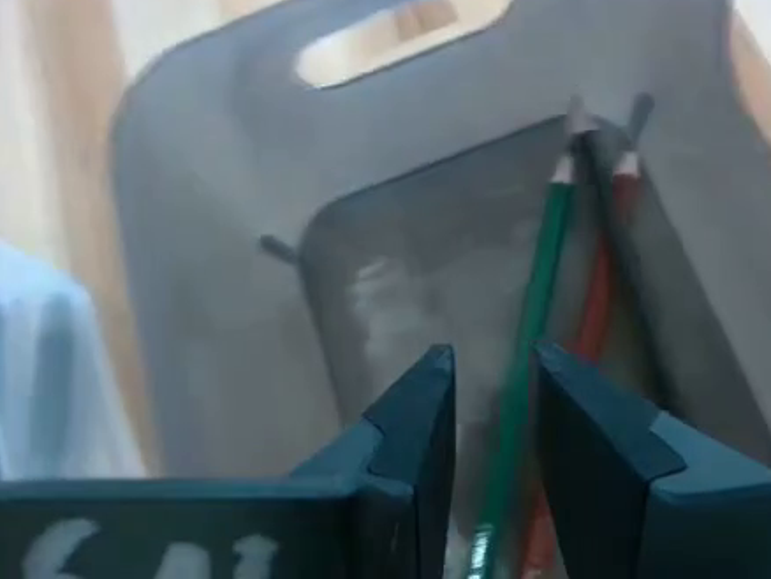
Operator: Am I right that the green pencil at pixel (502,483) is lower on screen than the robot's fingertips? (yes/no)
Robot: Yes.
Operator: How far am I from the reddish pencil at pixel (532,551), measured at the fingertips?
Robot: The Euclidean distance from the gripper fingertips to the reddish pencil at pixel (532,551) is 86 mm.
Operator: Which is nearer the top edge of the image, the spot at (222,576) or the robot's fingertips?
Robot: The robot's fingertips are closer to the top edge than the spot at (222,576).
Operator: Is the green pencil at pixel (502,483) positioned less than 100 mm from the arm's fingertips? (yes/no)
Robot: yes
